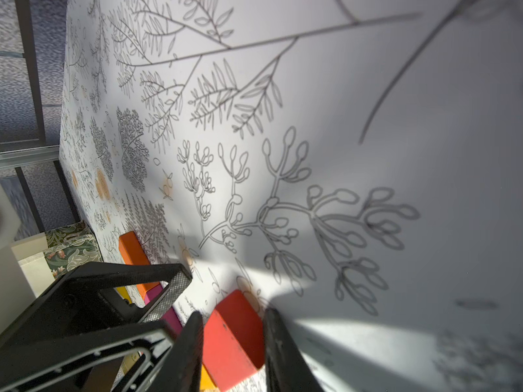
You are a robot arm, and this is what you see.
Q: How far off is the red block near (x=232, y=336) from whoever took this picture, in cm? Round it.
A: approximately 10 cm
